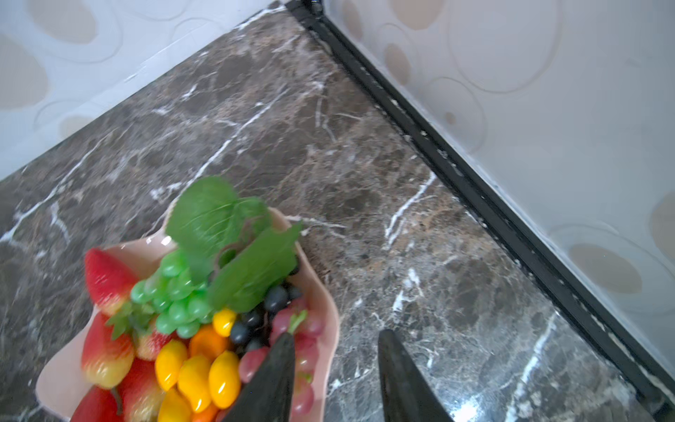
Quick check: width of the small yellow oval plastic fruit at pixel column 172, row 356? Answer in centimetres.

The breadth of the small yellow oval plastic fruit at pixel column 172, row 356 is about 2.3 centimetres.

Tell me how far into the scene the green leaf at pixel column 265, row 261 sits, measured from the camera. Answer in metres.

From where the picture was taken, the green leaf at pixel column 265, row 261 is about 0.158 metres away.

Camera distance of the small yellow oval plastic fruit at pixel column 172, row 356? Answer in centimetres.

The z-distance from the camera to the small yellow oval plastic fruit at pixel column 172, row 356 is 20.8 centimetres.

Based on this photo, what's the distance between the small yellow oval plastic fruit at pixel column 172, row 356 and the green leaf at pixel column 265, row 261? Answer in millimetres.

In the real scene, the small yellow oval plastic fruit at pixel column 172, row 356 and the green leaf at pixel column 265, row 261 are separated by 142 millimetres, point to point.

